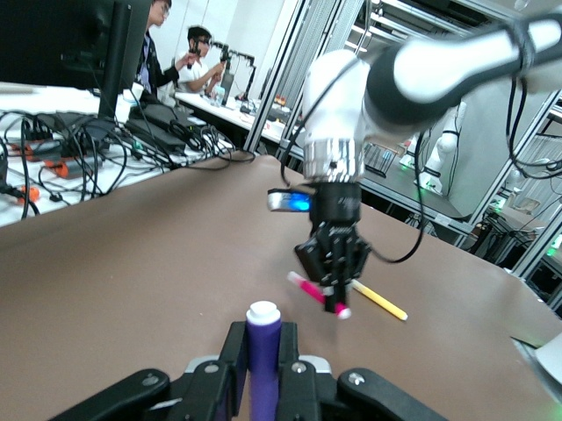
In terms of distance to the camera, between the purple pen @ <262, 355> and the yellow pen @ <379, 301> the larger belongs to the yellow pen.
Of the spot at <393, 314> and the spot at <137, 306>, the lower depth value goes to the spot at <137, 306>.
Relative to the camera, the spot at <97, 72> sits at a depth of 35.2 in.
The distance from the camera to the spot at <157, 108> comes out to 45.4 in.
The estimated depth of the spot at <143, 335> from the camera is 15.7 in.
In the real scene, the spot at <157, 108> and the spot at <393, 314> are separated by 38.6 in, point to point.
